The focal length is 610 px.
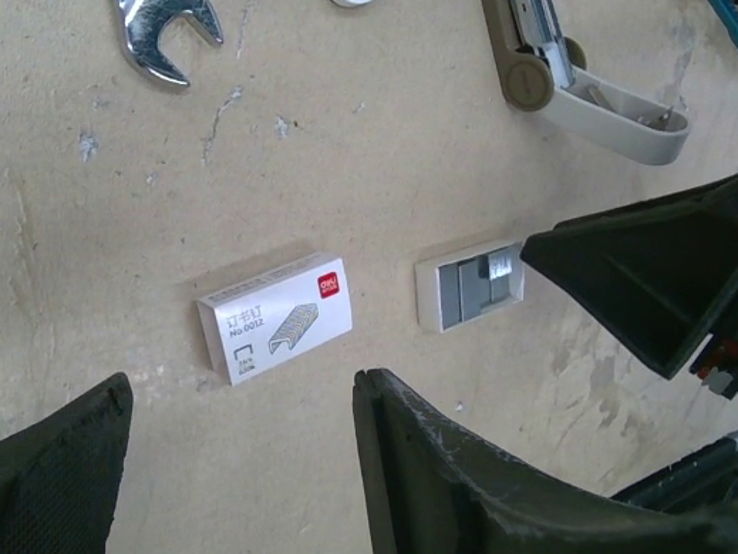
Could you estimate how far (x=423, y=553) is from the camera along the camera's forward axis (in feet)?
0.343

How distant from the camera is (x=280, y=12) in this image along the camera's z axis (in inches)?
8.48

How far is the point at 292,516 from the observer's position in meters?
0.253

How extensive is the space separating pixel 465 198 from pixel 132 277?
15.7cm

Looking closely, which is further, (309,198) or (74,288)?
(309,198)

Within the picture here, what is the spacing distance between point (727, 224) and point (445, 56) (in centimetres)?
12.5

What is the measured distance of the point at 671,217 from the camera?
235mm

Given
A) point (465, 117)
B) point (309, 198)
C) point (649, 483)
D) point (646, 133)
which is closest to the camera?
point (309, 198)

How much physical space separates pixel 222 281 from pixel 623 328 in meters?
0.159

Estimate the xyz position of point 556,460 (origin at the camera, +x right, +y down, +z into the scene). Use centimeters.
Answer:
(10.7, 10.6, 36.9)

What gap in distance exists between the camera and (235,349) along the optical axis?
0.206 metres

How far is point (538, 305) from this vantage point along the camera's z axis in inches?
13.21

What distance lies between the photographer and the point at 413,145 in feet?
0.866

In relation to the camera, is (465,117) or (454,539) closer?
(454,539)

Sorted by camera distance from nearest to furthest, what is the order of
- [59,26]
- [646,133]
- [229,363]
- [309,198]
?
1. [59,26]
2. [229,363]
3. [309,198]
4. [646,133]

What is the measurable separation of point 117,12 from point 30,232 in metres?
0.073

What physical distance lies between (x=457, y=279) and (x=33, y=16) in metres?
0.191

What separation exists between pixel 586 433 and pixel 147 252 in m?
0.295

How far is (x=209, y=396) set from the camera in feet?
0.721

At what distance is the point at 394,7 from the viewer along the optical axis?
0.246 m

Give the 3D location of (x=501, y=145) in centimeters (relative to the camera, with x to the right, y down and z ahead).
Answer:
(6.1, -6.1, 29.8)

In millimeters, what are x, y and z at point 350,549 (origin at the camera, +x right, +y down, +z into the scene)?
(-9, 123, 277)
